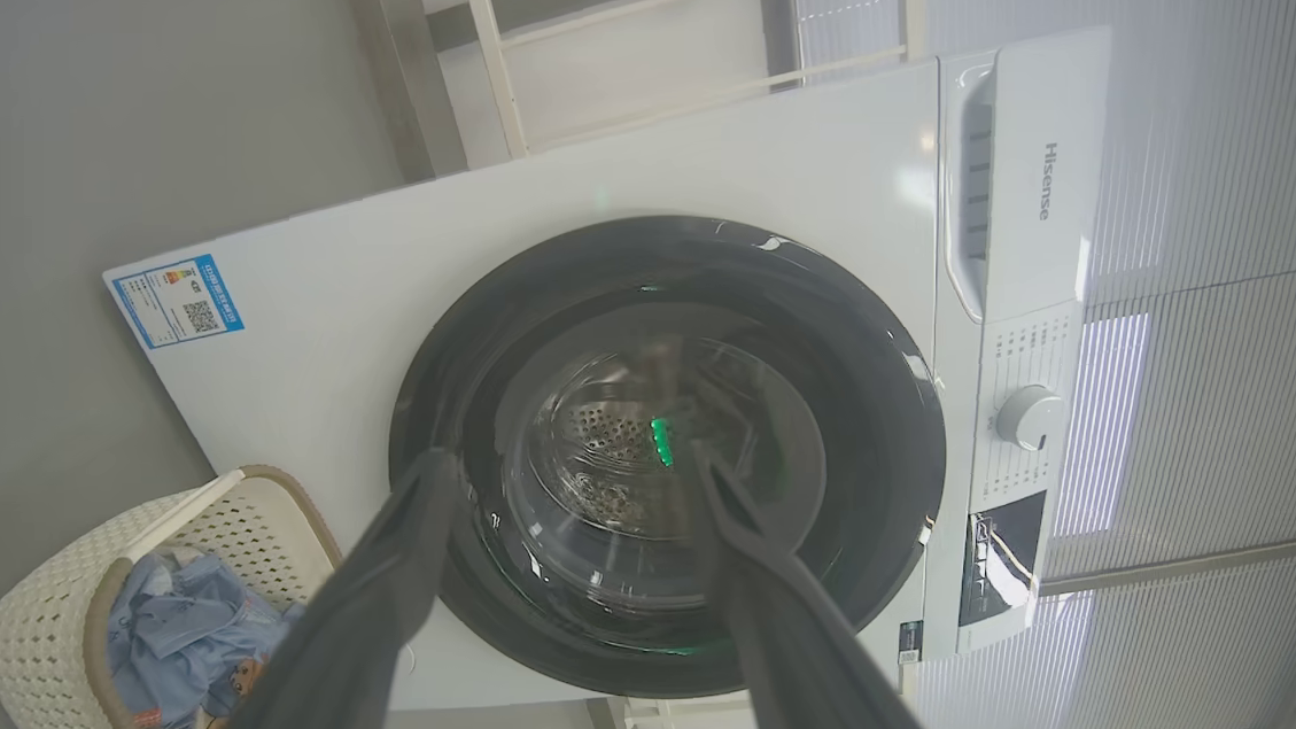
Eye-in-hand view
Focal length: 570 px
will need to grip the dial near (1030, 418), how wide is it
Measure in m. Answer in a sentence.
The dial near (1030, 418) is roughly 0.045 m across.

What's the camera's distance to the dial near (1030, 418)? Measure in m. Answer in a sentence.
Relative to the camera, the dial near (1030, 418) sits at a depth of 0.444 m.

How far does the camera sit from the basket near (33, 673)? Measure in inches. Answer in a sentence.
In this image, the depth of the basket near (33, 673) is roughly 13.0 in.

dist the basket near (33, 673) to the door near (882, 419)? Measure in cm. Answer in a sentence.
The Euclidean distance from the basket near (33, 673) to the door near (882, 419) measures 59.8 cm.

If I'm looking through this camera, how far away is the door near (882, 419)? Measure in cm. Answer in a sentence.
The camera is separated from the door near (882, 419) by 43.8 cm.

